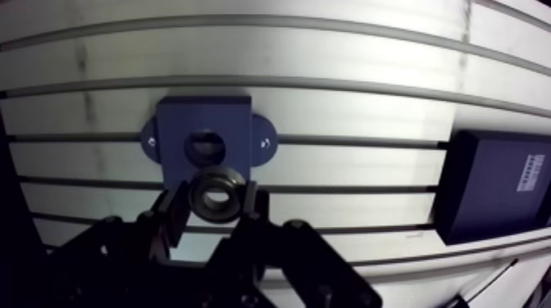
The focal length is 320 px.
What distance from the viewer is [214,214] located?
0.17 metres

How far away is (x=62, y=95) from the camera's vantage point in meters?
0.24

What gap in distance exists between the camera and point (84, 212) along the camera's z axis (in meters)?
0.30

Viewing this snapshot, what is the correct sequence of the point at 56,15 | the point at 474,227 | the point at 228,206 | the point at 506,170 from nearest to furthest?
the point at 228,206
the point at 56,15
the point at 506,170
the point at 474,227

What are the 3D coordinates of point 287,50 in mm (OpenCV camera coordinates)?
(12, -89, 238)

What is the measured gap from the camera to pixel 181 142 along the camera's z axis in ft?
0.79

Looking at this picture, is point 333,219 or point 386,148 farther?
point 333,219

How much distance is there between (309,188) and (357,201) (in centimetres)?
5.1

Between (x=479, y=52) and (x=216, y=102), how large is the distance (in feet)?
0.82

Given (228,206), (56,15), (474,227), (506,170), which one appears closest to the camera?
(228,206)

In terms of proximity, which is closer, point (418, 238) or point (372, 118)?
point (372, 118)

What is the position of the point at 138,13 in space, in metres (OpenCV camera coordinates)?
(-0.109, -0.121, 0.217)

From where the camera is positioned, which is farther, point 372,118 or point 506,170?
point 506,170

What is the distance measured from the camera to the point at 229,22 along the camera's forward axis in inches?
9.10

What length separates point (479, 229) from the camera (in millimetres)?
316

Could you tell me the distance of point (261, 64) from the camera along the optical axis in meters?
0.24

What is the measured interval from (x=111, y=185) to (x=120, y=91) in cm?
10.1

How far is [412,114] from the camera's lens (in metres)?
0.26

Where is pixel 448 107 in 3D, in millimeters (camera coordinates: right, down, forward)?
(167, -52, 262)

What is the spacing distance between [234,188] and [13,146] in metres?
0.28

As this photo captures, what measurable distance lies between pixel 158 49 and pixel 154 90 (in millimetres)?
35

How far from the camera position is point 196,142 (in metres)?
0.26

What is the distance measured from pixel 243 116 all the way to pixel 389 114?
12.8 centimetres
